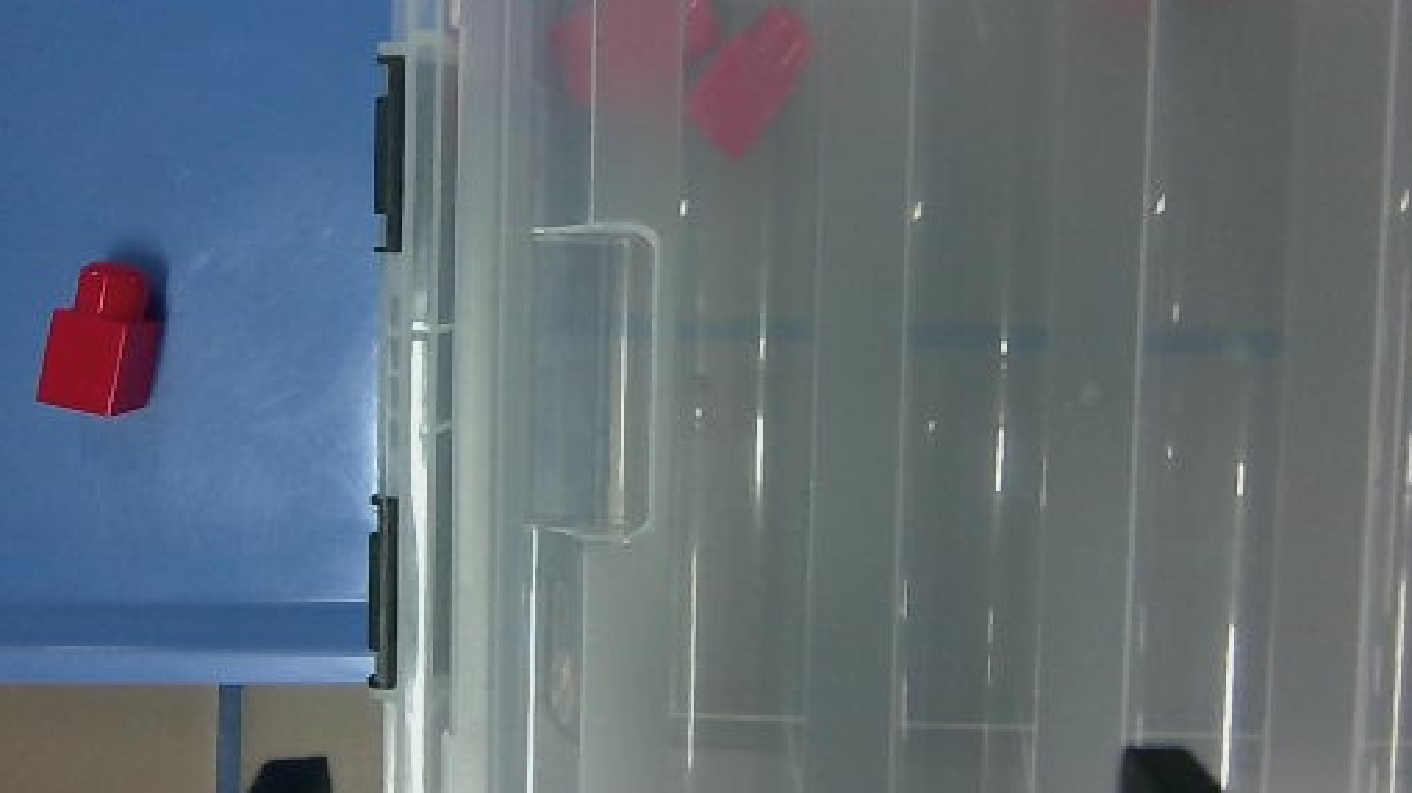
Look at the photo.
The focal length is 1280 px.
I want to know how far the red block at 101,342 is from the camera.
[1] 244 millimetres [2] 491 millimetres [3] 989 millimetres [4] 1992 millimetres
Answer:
2
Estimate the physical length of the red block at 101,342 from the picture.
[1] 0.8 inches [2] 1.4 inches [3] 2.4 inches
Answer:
3
